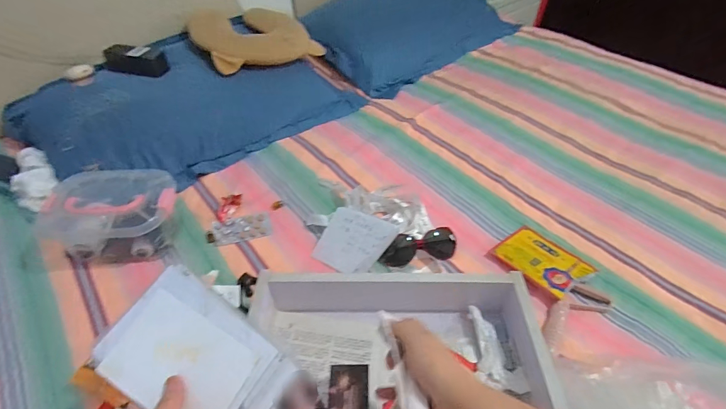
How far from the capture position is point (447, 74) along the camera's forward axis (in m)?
1.180

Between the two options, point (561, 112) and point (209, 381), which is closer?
point (209, 381)

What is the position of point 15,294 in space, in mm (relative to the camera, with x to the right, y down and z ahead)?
(-577, 150, 629)

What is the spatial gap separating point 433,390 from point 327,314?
27.5 cm

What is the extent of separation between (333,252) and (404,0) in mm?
1057

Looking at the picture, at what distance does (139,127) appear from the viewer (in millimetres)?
779

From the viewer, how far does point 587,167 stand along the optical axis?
865 mm

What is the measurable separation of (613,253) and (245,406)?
0.651 metres

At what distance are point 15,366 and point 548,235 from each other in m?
0.880

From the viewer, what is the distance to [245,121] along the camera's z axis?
898 millimetres

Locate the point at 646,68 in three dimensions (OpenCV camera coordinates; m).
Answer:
(0.950, -0.457, 1.270)

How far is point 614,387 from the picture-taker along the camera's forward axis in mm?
438

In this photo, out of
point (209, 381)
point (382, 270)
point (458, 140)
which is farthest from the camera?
point (458, 140)

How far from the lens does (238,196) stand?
0.753m

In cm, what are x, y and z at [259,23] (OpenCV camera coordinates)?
(-30.2, -52.8, 110.7)

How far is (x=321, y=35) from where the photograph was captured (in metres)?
1.156

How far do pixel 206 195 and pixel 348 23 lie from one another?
2.436ft

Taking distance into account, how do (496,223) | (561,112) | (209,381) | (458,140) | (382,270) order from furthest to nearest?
(561,112) > (458,140) > (496,223) > (382,270) > (209,381)

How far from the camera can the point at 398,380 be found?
14.25 inches

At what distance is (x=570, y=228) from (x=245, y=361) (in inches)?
25.09

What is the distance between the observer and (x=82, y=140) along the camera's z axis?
77.8 centimetres

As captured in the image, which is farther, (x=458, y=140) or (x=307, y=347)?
(x=458, y=140)

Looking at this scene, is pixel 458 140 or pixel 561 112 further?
pixel 561 112
